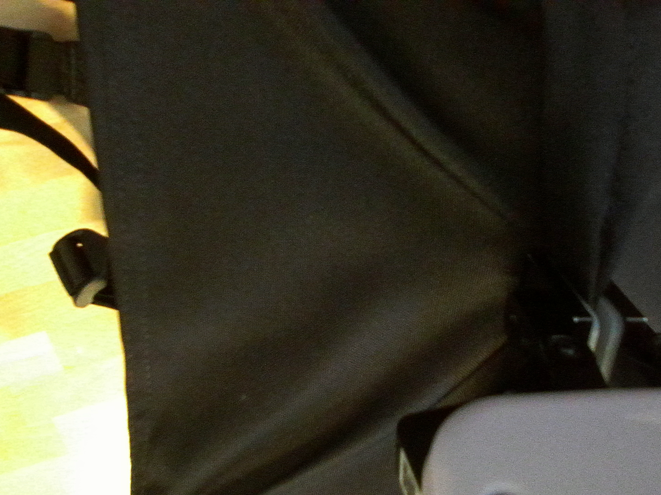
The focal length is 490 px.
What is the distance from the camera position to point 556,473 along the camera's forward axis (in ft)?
0.216

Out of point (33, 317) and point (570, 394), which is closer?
point (570, 394)

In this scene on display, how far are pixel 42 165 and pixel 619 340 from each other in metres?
0.302

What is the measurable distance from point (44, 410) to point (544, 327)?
1.059ft

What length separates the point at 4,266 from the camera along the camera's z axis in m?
0.301

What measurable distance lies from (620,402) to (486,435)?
24 mm

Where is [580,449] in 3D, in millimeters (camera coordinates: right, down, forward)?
(37, 30, 68)

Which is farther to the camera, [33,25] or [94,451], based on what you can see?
[94,451]

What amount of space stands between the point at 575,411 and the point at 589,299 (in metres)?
0.062

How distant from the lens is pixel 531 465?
0.067 m

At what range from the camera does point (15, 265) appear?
0.989 feet

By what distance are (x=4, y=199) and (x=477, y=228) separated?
0.887 feet

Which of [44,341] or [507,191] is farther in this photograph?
[44,341]

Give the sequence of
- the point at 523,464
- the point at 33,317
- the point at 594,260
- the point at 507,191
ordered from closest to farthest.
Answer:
the point at 523,464 < the point at 594,260 < the point at 507,191 < the point at 33,317

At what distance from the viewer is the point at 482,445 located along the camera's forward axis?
7.1 cm

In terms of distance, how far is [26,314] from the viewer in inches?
12.14

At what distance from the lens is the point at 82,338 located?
1.032 feet

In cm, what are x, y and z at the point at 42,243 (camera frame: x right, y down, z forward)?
(-16.9, -0.2, 30.0)

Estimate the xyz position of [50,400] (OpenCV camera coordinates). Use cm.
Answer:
(-17.8, 9.8, 32.2)

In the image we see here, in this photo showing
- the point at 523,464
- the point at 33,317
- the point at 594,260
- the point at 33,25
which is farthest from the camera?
the point at 33,317

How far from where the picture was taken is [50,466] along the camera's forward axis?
0.332 meters

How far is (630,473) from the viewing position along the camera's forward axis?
6.4 centimetres

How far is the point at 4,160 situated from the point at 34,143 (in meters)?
0.019
